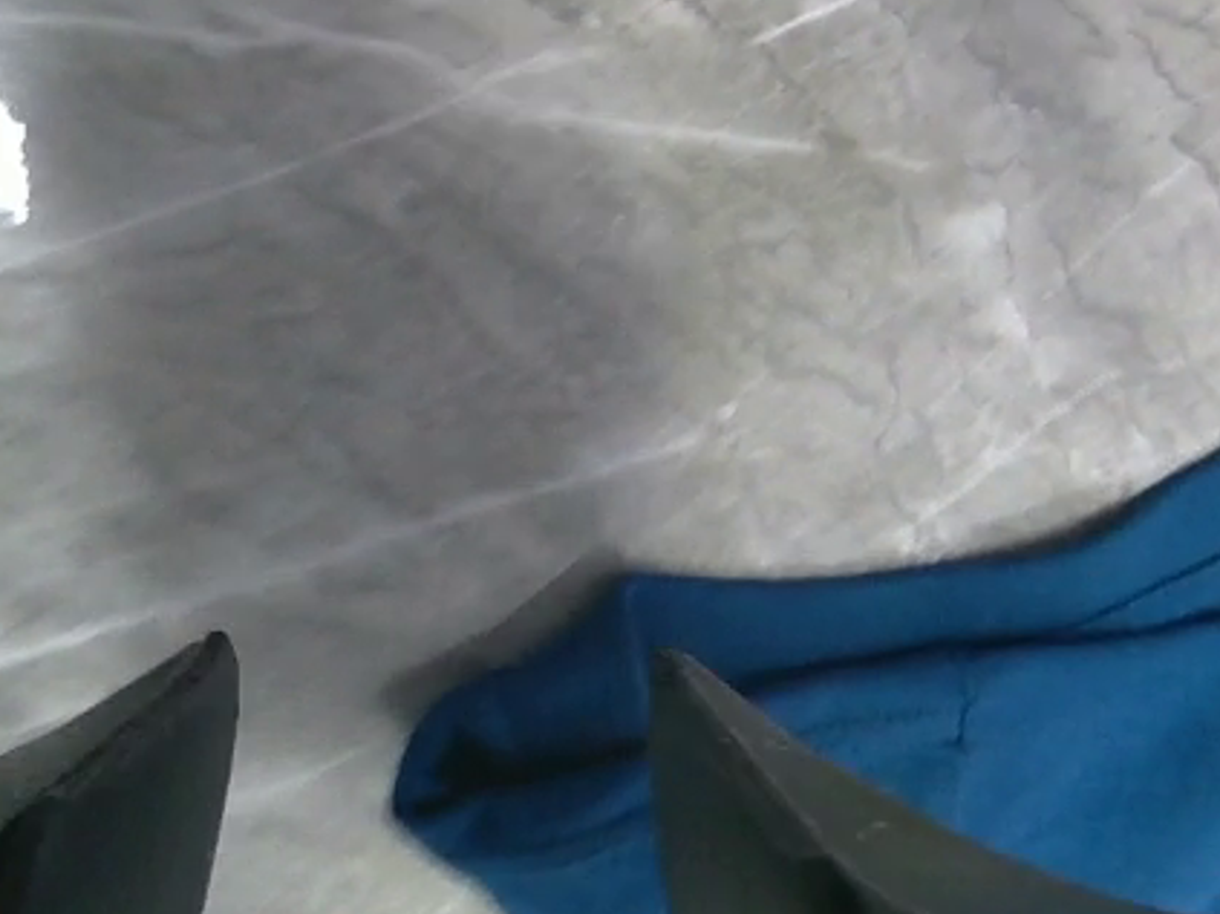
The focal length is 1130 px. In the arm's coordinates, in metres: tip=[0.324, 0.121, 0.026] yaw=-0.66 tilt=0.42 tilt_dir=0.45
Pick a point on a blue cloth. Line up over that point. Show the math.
Blue cloth: pixel (1157, 704)
Where the gripper would land: (421, 606)
Offset right in the picture: about 0.127 m
Offset up in the picture: about -0.032 m
Picture right, in the arm's axes = (cos(yaw), sin(yaw)) = (cos(-0.66), sin(-0.66)) = (0.790, -0.613)
Picture up, in the arm's axes = (-sin(yaw), cos(yaw)) = (0.613, 0.790)
Move = offset right * picture right + offset up * picture up = 0.127 * (0.790, -0.613) + (-0.032) * (0.613, 0.790) = (0.081, -0.103) m
New position = tip + move = (0.324, 0.121) + (0.081, -0.103) = (0.405, 0.018) m
Distance to move = sqrt(0.081^2 + (-0.103)^2) = 0.131 m
Lined up before the move (within 0.02 m)? 0.131 >= 0.02, so no
